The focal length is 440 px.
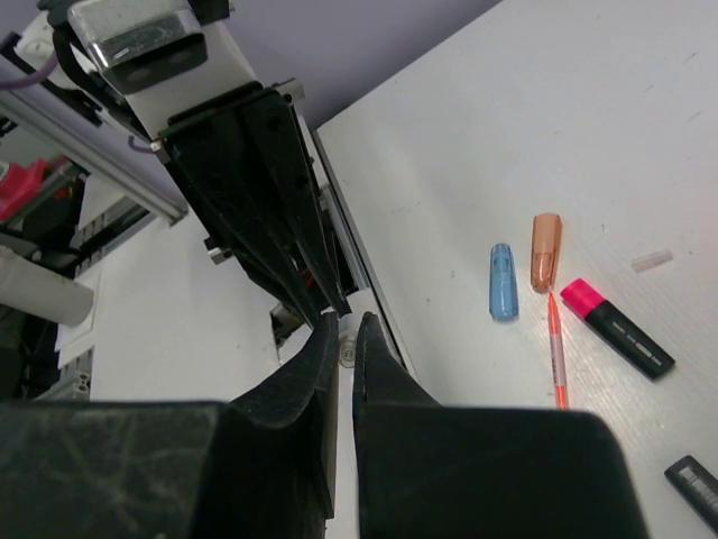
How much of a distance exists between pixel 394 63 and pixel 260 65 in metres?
0.227

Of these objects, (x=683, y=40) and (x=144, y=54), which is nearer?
(x=144, y=54)

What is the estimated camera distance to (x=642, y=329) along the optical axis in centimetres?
38.2

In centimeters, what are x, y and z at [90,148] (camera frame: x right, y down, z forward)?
(-43.7, -18.4, 68.4)

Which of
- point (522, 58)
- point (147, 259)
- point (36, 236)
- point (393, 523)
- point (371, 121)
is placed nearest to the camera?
point (393, 523)

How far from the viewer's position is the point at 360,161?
66.4 cm

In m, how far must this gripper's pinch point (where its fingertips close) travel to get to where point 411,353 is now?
0.340

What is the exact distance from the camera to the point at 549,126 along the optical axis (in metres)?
0.529

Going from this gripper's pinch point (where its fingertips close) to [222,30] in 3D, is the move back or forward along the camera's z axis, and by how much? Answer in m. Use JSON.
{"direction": "forward", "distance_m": 0.042}

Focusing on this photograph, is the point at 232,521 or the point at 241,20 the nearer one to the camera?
the point at 232,521

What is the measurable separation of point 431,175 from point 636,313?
0.296m

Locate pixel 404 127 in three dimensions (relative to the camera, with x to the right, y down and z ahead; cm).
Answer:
(5.3, -20.6, 65.3)

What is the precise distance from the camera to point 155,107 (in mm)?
200

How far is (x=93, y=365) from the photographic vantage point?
29.04 inches

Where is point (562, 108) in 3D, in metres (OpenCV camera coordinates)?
(0.236, -0.192, 0.533)

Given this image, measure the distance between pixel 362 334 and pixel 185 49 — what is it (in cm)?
14.1

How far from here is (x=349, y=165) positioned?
671 mm

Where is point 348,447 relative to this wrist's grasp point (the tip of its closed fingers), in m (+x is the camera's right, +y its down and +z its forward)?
(0.004, 0.000, -0.104)

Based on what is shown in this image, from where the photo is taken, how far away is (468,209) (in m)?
0.529

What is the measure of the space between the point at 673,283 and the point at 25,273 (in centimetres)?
91.5

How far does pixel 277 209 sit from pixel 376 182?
16.21 inches

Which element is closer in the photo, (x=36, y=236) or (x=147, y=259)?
(x=147, y=259)

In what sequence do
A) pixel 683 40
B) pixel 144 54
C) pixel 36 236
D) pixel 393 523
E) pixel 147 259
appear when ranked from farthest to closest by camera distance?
1. pixel 36 236
2. pixel 147 259
3. pixel 683 40
4. pixel 144 54
5. pixel 393 523

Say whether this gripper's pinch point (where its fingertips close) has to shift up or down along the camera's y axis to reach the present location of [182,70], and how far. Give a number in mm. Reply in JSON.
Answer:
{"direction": "up", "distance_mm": 104}

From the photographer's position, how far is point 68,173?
3.910ft

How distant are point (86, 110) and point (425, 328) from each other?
46.0 centimetres

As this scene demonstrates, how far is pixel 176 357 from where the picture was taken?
2.139 feet
